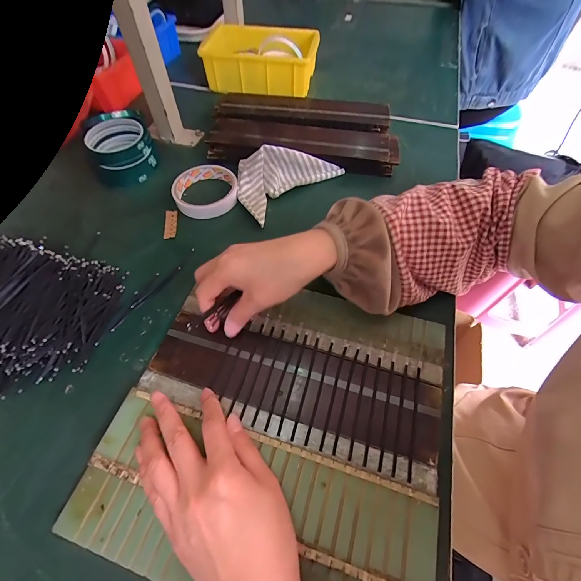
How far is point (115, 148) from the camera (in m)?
0.426
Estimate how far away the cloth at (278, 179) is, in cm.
42.3
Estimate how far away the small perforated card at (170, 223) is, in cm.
39.9
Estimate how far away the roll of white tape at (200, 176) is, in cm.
41.8
